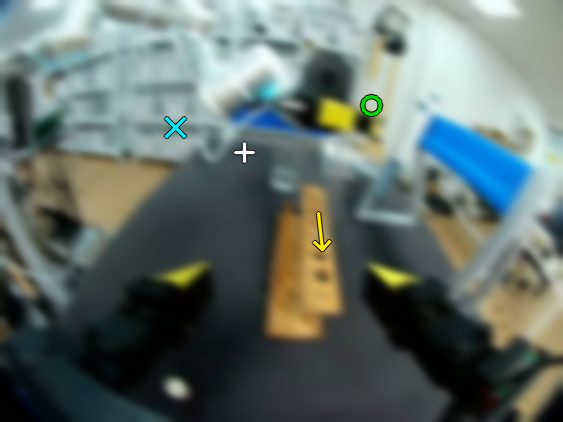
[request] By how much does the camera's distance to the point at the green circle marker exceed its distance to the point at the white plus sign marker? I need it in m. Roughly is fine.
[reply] Looks like 1.3 m.
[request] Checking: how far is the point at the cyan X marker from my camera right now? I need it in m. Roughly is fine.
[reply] About 2.1 m.
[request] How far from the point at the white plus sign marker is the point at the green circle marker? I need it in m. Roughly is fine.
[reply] Around 2.0 m.
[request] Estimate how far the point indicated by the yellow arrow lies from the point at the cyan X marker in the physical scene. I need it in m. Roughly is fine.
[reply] Roughly 2.5 m in a straight line.
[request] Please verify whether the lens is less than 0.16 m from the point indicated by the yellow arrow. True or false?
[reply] False.
